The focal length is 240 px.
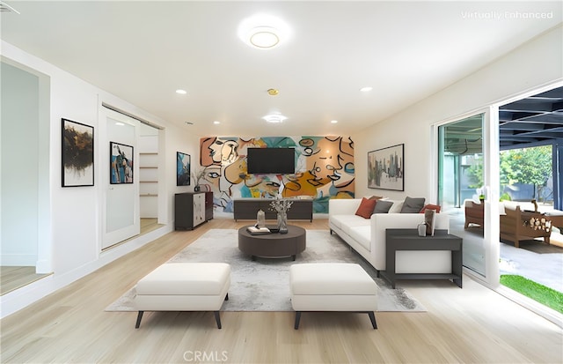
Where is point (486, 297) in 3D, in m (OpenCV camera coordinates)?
(2.19, 1.24, 2.57)

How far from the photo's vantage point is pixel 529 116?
12.0ft

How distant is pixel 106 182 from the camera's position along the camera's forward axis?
12.4 ft

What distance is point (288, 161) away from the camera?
7176 mm

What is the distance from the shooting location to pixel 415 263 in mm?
2875

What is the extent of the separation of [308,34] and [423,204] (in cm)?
298

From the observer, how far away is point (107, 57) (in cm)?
258

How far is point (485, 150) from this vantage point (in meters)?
2.90

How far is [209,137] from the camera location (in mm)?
7434

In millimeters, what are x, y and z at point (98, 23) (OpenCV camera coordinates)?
(-1529, -1320, 1998)

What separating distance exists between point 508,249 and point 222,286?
15.2ft

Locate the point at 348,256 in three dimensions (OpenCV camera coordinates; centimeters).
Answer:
(110, 121, 391)

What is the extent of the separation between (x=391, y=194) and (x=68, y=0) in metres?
5.45

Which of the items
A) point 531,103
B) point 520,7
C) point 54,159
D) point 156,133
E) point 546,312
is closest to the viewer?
point 520,7

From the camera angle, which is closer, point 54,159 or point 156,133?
point 54,159

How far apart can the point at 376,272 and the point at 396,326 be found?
115cm

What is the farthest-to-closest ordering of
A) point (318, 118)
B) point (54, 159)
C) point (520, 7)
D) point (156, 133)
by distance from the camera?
point (156, 133) → point (318, 118) → point (54, 159) → point (520, 7)

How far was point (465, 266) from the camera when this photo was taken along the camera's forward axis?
3.28 metres

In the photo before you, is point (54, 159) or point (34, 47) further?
point (54, 159)

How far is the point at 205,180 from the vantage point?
7.42m

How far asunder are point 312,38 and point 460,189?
9.82 ft

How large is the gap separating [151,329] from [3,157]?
10.2 ft

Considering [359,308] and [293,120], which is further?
[293,120]
